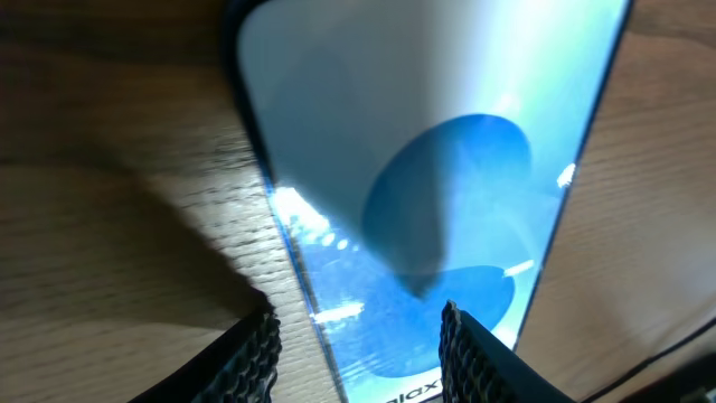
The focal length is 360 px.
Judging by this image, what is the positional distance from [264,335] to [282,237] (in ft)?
0.091

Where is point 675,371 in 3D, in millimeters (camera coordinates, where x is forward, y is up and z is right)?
(417, -196, 364)

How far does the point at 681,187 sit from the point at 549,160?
0.099 meters

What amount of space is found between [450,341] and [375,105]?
0.069 metres

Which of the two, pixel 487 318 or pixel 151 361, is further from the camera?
pixel 487 318

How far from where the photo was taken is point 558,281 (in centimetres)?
14.9

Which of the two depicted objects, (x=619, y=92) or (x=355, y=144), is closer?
(x=355, y=144)

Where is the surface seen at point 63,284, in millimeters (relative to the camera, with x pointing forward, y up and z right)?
(66, -15, -55)

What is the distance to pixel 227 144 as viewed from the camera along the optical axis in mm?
63

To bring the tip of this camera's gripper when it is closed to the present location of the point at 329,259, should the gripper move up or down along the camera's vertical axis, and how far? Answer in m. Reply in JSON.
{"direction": "up", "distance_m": 0.021}

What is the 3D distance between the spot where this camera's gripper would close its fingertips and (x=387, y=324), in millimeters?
13

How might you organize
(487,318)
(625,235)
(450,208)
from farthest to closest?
1. (625,235)
2. (487,318)
3. (450,208)

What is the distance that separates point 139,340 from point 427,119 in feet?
0.260

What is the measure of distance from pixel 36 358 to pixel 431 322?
0.317 ft

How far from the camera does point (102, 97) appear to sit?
5.2 cm

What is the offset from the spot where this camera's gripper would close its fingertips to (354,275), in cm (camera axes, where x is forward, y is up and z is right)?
(-0.9, 1.6, -0.1)

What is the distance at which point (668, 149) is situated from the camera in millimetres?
122

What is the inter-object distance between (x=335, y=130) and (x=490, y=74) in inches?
1.18

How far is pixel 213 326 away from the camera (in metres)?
0.087

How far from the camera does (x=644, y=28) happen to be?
8.5 centimetres

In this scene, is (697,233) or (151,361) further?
(697,233)

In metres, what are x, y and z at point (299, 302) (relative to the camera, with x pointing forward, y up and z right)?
(0.094, -0.026, -0.016)

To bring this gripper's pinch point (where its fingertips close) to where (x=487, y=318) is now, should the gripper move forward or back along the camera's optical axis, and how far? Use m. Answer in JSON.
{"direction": "forward", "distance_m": 0.032}

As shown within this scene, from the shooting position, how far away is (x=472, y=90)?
6.6 cm

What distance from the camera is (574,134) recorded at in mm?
85

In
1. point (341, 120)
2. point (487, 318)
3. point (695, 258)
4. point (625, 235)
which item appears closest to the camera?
point (341, 120)

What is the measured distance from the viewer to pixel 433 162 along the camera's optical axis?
7.3 centimetres
